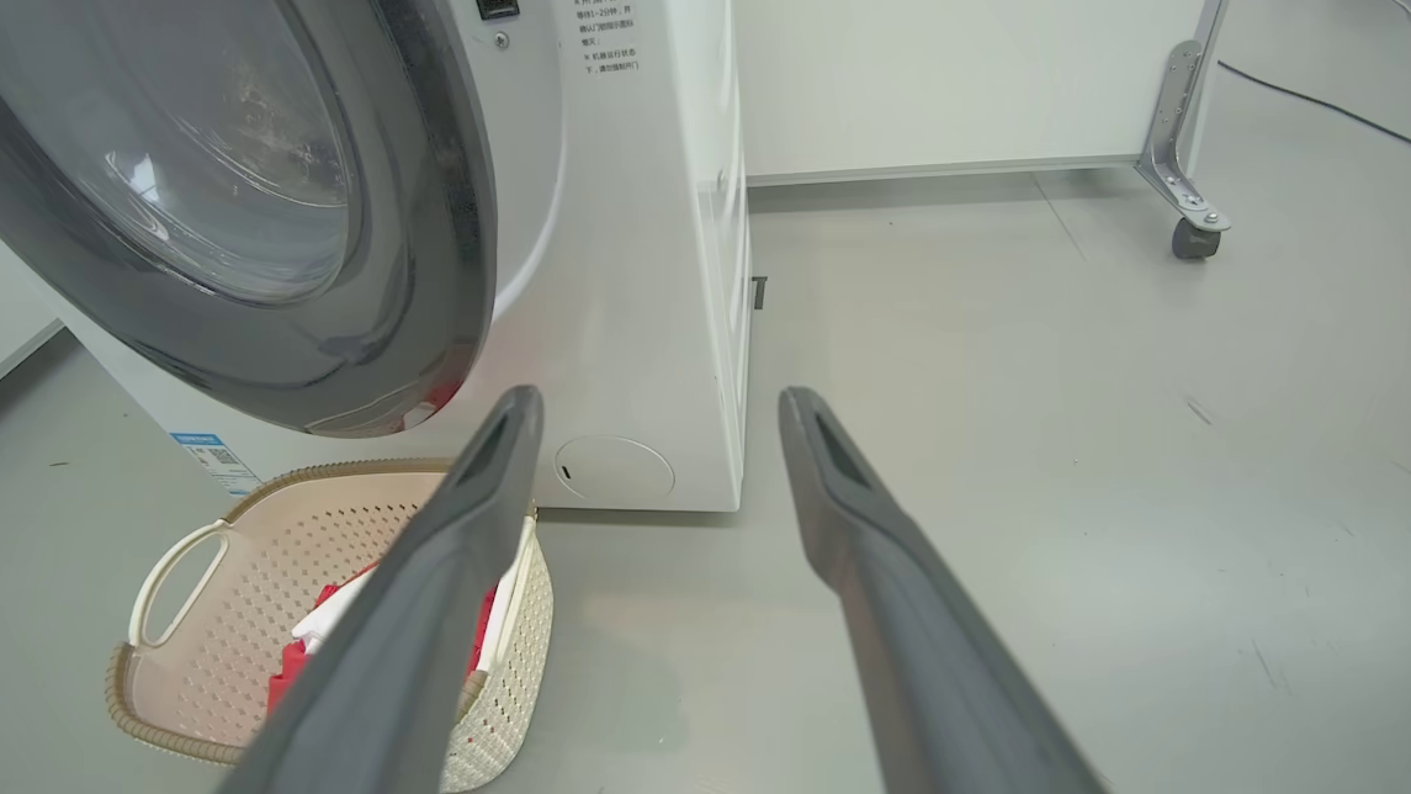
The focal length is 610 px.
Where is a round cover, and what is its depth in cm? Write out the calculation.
Location: (614, 467)
Edges: (556, 470), (674, 473)
Span in the image = sqrt((674 - 556)^2 + (473 - 470)^2) = 118 px
Real span ≈ 10.8 cm
Distance from the camera = focal length * real span / span in the image = 610 * 10.8 / 118 = 55.8 cm
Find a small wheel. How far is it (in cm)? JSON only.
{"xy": [1189, 239], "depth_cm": 73.9}
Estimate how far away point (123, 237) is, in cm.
42.9
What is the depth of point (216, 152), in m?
0.43
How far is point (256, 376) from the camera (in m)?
0.44
